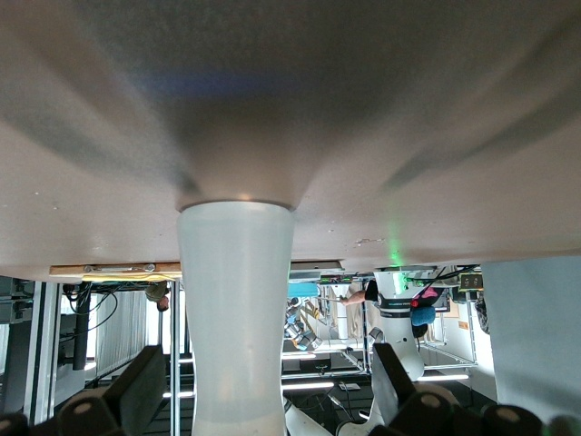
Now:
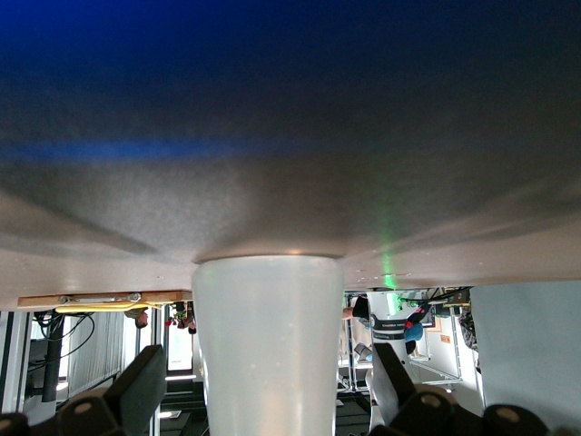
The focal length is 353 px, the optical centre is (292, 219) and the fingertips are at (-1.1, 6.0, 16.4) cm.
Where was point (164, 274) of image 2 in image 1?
[165, 232]
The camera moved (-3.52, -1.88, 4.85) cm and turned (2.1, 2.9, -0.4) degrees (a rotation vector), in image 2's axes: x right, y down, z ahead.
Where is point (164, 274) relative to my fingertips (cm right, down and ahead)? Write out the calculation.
In image 1: (165, 232)
Lens distortion: small
Corrected for the turn = (165, 232) rotated by (-2.1, -2.9, 0.4) degrees = (144, 244)
Disparity in y = 244 − 274 = -30 px
Pixels from centre = 244 − 219 = 25 px
Depth = (focal length × move down − pixels from centre × move ahead) ÷ disparity = (353 × (-1.88) − 25 × 4.85) ÷ (-30) = (-663.64 − 121.25) ÷ (-30) = -784.89 ÷ (-30) = 26.2 cm
Right of the camera = (x − centre x) × depth ÷ focal length = (164 − 292) × 26.2 ÷ 353 = -9.5 cm
Down from the camera = (y − centre y) × depth ÷ focal length = (274 − 219) × 26.2 ÷ 353 = 4.1 cm
Offset = (right, down, depth) − fingertips = (-9.5, 4.1, 26.2) − (-1.1, 6.0, 16.4) = (-8.4, -1.9, 9.8) cm
Between the fingers? no
